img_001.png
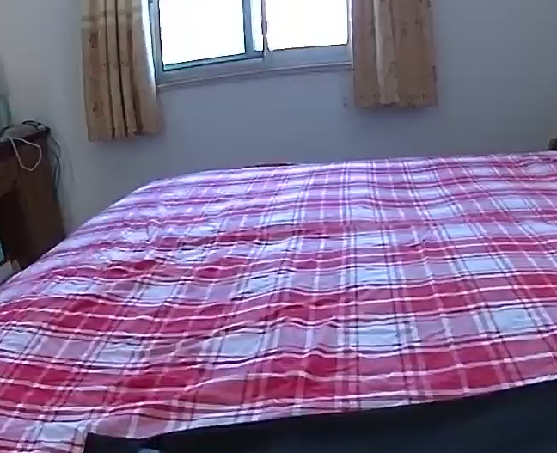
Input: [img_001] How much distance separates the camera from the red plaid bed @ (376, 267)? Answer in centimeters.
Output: Around 78.5 cm.
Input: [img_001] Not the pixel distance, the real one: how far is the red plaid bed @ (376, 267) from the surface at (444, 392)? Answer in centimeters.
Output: Around 32.7 cm.
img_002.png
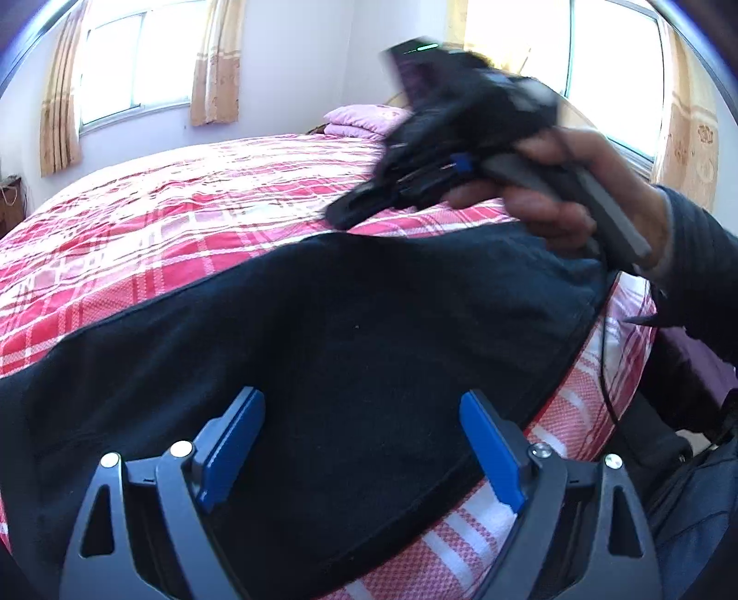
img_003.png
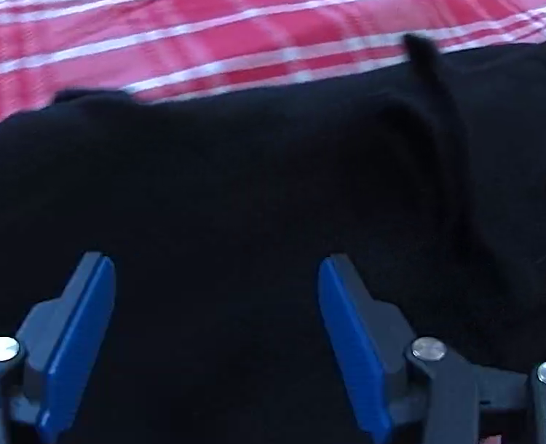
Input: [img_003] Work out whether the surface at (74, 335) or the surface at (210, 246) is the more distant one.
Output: The surface at (210, 246).
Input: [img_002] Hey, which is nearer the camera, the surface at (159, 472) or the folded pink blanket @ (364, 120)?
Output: The surface at (159, 472).
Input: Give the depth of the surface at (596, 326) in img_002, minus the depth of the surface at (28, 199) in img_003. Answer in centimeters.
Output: 7.5 cm.
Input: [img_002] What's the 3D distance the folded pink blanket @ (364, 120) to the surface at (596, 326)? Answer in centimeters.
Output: Around 141.9 cm.
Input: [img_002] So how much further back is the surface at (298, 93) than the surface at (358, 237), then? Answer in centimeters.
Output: Around 158.3 cm.
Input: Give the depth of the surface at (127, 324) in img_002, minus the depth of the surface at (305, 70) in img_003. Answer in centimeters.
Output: -9.3 cm.
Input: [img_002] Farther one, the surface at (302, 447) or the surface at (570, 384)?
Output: The surface at (570, 384).
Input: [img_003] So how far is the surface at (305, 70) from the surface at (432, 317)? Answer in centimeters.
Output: Around 12.3 cm.
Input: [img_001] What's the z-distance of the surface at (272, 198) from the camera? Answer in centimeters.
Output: Around 126.0 cm.
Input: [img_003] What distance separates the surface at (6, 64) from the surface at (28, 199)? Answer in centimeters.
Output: Around 9.6 cm.
